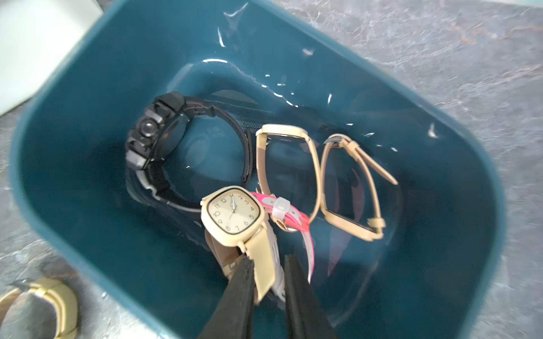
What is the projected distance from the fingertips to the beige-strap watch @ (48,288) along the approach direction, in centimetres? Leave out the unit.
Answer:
2.1
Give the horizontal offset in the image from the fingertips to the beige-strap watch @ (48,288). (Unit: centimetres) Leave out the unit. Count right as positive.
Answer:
-15.9
